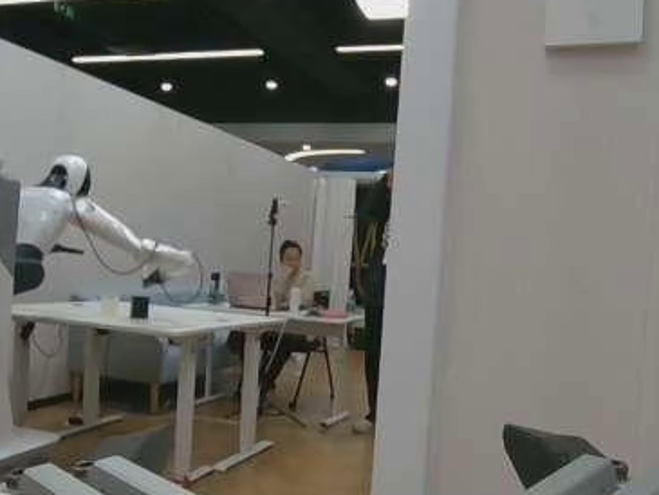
Depth of the spot at (266, 289) from the viewer? Tell me briefly. 4.45 m, roughly.
Is it more than 20 m from the camera to the spot at (320, 134)? True or false? false
need distance the spot at (259, 85) to the spot at (125, 362)
Answer in a sentence. They're about 3.49 m apart.
